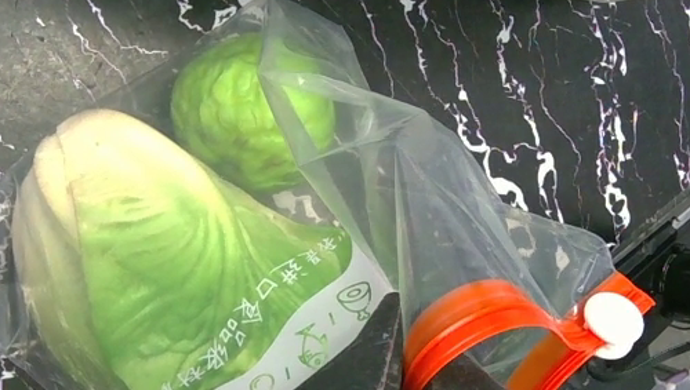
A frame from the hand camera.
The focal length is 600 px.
**Question:** Please determine whether the spot at pixel x=490, y=139 is closer to the camera than the spot at pixel x=315, y=385.
Options: Yes | No
**Answer:** No

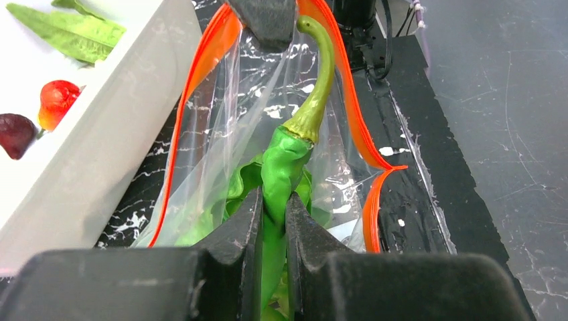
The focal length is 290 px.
**Question:** Please determine whether the spot at pixel x=408, y=85 is closer to the camera than the spot at pixel x=531, y=206.
Options: No | Yes
**Answer:** No

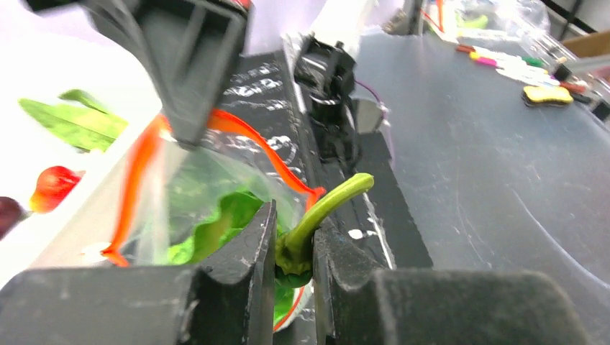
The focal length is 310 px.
**Question:** Please determine whether the spot at pixel x=19, y=263 is closer to the camera than the spot at pixel x=174, y=112.
Options: No | Yes
**Answer:** No

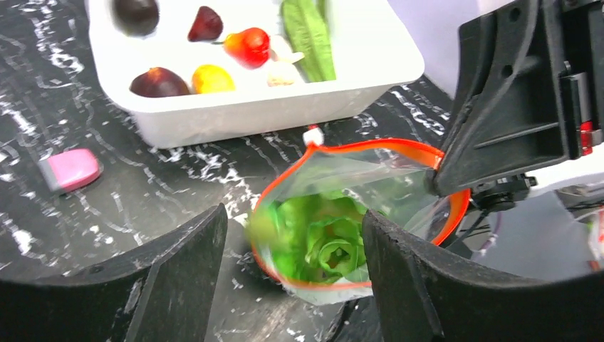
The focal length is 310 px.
**Question:** Please determine whether the spot at pixel x=536, y=78 is closer to the camera than the spot at pixel x=292, y=47.
Options: No | Yes
**Answer:** Yes

